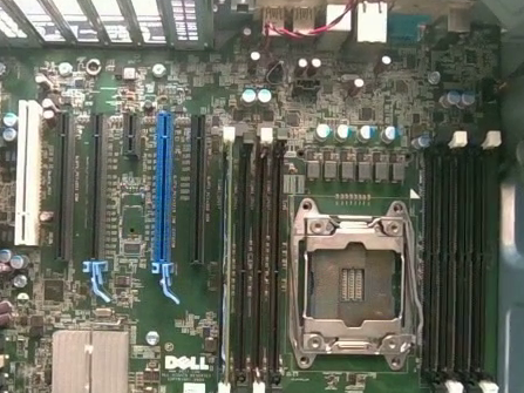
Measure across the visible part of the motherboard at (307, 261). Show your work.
Physical size ≈ 30.3 cm
Endpoints: (0, 261), (495, 261)
Size in the image = 495 − 0 = 495 px
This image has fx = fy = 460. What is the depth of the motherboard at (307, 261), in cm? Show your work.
Depth = focal length × physical size ÷ size in the image = 460 × 30.3 ÷ 495 = 28.2 cm
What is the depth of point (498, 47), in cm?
28.7
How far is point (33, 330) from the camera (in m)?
0.283
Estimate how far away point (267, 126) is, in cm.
28.5
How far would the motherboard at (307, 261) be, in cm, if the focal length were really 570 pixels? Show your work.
Depth = focal length × physical size ÷ size in the image = 570 × 30.3 ÷ 495 = 34.9 cm
